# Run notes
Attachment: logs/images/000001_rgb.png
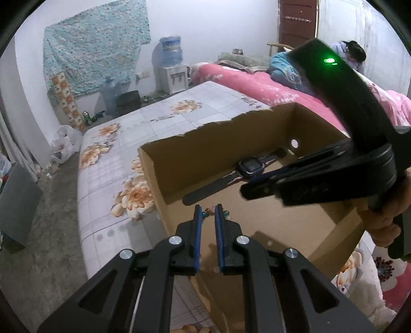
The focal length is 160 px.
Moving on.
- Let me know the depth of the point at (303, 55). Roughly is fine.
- I'd say 3 inches.
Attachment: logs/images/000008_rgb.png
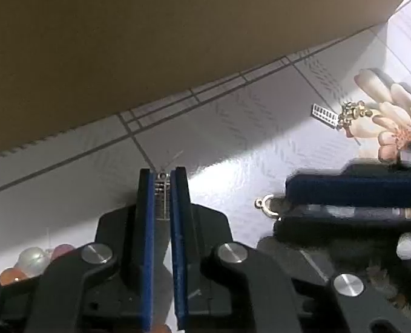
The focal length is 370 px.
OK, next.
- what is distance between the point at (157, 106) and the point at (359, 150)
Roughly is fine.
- 4 inches
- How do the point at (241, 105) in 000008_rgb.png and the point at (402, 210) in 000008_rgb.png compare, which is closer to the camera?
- The point at (402, 210) in 000008_rgb.png is in front.
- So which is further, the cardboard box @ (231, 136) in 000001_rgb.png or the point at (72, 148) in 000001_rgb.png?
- That would be the point at (72, 148) in 000001_rgb.png.
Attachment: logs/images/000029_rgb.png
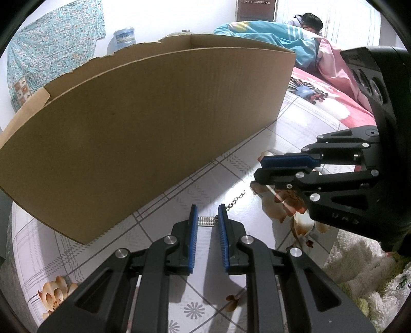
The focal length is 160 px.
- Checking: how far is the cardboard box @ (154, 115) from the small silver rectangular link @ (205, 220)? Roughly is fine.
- The distance is about 4 inches.
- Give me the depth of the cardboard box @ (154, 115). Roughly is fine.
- The cardboard box @ (154, 115) sits about 3 inches away.
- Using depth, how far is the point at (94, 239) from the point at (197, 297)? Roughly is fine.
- Roughly 4 inches in a straight line.
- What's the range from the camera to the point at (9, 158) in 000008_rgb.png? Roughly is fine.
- I'd estimate 5 inches.
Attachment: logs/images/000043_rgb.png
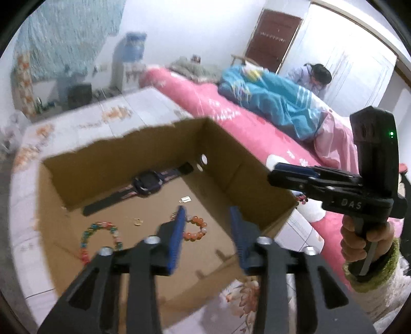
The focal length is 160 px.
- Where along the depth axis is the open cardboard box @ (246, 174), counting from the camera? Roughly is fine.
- Its depth is about 10 inches.
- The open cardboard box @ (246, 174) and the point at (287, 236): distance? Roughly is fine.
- About 6 inches.
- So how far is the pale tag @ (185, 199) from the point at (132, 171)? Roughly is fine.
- Roughly 4 inches in a straight line.
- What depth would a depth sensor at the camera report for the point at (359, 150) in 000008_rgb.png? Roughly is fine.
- I'd say 7 inches.
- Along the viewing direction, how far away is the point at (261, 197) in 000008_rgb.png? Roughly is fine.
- I'd estimate 6 inches.
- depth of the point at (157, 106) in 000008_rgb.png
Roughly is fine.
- It's roughly 6 inches from the lens.
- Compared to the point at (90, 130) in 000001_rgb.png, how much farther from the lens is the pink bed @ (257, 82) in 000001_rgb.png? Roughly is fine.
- by 3 inches
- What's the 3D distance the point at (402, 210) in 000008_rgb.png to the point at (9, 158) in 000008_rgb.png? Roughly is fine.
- It comes to 6 inches.
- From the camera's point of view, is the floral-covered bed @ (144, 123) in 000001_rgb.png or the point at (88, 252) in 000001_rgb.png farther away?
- The floral-covered bed @ (144, 123) in 000001_rgb.png is the farther one.
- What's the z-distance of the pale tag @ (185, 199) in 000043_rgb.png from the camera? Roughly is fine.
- The pale tag @ (185, 199) in 000043_rgb.png sits about 11 inches away.
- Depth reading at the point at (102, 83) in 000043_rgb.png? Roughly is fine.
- 53 inches.
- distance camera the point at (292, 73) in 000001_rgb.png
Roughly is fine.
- That's 21 inches.
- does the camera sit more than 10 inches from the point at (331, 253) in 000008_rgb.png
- Nope
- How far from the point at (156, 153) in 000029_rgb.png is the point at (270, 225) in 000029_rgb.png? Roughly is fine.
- I get 4 inches.
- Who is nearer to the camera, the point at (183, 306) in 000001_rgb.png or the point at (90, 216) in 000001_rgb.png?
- The point at (183, 306) in 000001_rgb.png, by the look of it.
